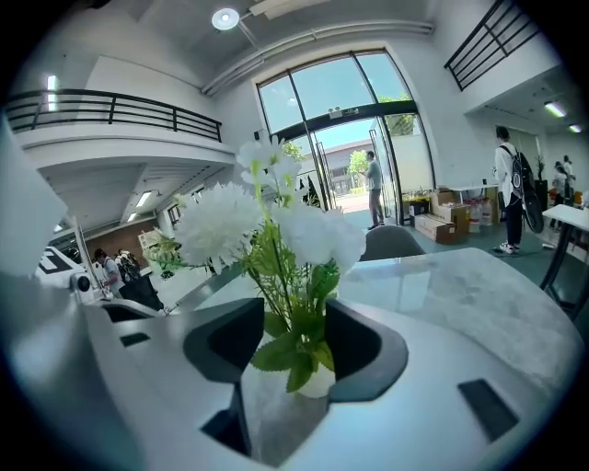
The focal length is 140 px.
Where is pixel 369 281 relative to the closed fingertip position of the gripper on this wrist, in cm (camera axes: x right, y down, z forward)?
(26.1, 12.0, 31.5)

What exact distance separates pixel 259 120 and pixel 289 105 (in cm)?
83.6

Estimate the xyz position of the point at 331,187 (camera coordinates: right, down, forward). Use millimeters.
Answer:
(908, -1073, 3242)

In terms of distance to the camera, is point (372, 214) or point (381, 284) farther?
point (372, 214)

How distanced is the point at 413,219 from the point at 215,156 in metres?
4.616

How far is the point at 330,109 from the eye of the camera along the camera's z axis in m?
2.470

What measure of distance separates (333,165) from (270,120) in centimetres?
196.7

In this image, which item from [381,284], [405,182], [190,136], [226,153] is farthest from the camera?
[226,153]

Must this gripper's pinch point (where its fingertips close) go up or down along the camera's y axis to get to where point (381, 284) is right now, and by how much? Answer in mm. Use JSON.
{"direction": "down", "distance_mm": 121}

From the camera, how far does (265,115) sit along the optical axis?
288.8 centimetres

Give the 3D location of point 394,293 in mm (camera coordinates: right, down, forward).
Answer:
(292, 184, 334)

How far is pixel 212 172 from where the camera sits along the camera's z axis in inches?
136.05

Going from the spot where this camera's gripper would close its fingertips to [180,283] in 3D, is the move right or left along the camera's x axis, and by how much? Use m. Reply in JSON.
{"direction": "left", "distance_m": 2.887}

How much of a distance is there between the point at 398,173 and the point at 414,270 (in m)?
3.130

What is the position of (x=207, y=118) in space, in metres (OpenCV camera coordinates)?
(-2.214, -2.877, 2.593)

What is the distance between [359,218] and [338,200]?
2.307 ft

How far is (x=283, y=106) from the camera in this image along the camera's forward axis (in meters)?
2.717

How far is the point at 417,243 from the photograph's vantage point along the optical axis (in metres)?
0.597

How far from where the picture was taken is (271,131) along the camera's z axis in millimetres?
2979

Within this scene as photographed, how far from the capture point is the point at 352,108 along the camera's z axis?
91.06 inches

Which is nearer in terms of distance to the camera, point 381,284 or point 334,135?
point 381,284

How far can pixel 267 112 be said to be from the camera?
9.389 feet

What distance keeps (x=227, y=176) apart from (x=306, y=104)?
271.7cm

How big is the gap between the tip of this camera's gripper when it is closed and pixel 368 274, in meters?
0.463

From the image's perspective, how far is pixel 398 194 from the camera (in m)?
2.572

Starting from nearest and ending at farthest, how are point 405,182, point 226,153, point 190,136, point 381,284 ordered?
point 381,284 < point 190,136 < point 405,182 < point 226,153
